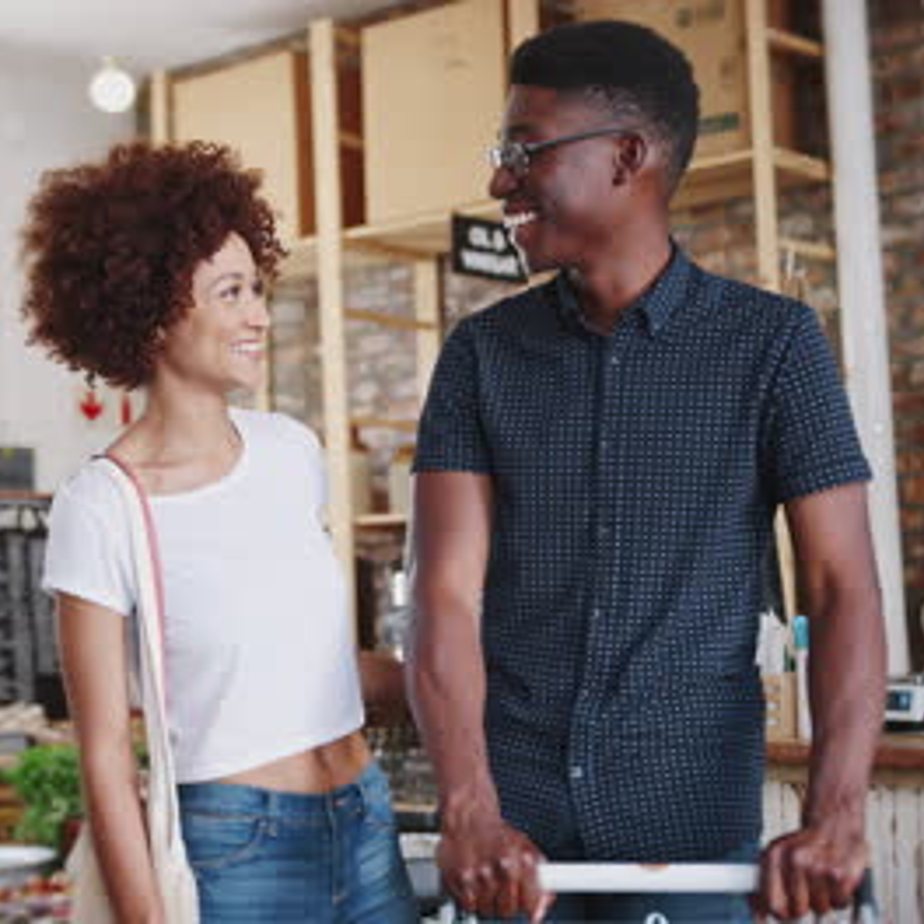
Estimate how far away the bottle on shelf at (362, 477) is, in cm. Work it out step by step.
Edges: (357, 425), (363, 515)
Real span ≈ 32.7 cm
Span in pixels = √((363 − 357)² + (515 − 425)²) = 90 px
Focal length ≈ 1780 px
Depth = focal length × real span ÷ span in pixels = 1780 × 32.7 ÷ 90 = 646.7 cm
